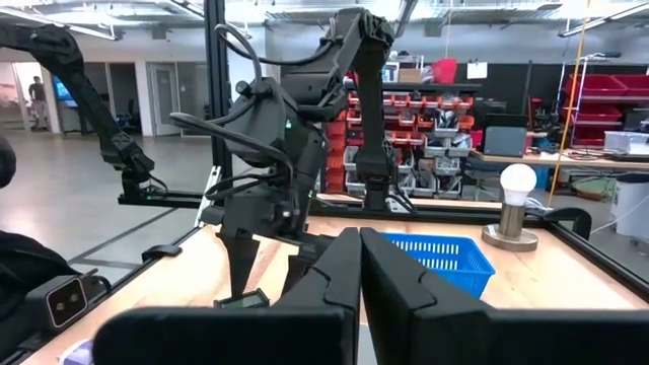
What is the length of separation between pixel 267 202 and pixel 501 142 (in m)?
2.139

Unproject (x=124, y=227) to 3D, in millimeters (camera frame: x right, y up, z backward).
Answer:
(-1685, -363, -2723)

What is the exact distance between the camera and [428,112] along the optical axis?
2.181 meters

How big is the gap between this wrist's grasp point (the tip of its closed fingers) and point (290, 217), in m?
0.233

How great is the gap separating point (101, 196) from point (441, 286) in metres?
4.228

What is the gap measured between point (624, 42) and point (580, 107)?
1.236 metres

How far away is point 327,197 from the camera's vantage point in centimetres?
83.4

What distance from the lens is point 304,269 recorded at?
0.332 m

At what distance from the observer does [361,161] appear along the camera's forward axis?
0.716 m

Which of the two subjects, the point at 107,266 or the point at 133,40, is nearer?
the point at 107,266

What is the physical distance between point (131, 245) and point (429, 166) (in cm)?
223.4

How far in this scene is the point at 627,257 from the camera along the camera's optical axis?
7.658ft

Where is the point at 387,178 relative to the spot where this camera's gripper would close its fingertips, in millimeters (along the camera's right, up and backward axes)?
(127, 30, -624)

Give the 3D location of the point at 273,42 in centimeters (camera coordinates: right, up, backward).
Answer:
(-74.5, 200.9, -462.8)

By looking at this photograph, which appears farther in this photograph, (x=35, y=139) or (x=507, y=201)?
(x=35, y=139)

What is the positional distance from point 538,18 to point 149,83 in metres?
5.217

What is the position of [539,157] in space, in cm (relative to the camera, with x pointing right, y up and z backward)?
(133.3, 16.5, -203.0)

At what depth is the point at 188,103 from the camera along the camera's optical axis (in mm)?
4819

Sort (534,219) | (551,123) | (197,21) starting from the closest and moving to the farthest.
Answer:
(534,219), (551,123), (197,21)

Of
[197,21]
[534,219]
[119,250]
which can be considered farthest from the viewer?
[197,21]

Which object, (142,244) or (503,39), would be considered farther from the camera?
(503,39)

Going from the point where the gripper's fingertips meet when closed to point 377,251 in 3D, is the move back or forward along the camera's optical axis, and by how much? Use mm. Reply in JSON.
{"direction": "back", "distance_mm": 26}

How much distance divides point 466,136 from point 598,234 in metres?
1.620

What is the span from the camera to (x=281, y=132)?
0.286 m

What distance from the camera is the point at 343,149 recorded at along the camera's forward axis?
8.088ft

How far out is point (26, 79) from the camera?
430.3 cm

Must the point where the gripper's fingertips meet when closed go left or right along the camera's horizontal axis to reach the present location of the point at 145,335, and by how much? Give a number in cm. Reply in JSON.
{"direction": "left", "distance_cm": 3.0}
